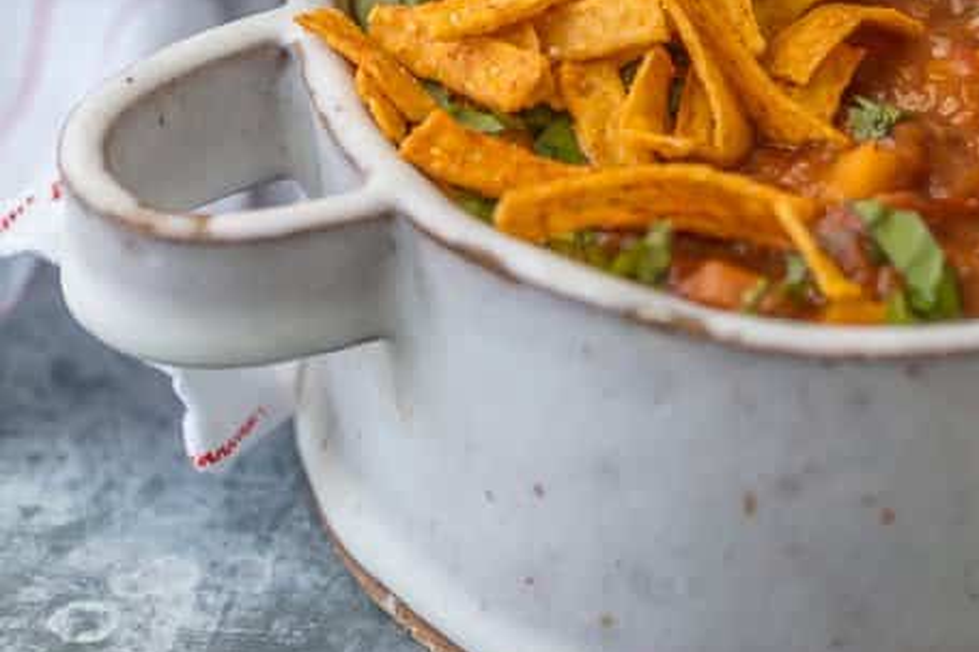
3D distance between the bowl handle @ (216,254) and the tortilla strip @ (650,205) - 47 millimetres
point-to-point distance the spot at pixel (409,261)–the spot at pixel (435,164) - 11 millimetres
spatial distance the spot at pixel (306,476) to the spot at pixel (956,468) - 98 millimetres
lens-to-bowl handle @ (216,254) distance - 491 millimetres
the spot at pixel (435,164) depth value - 502 millimetres
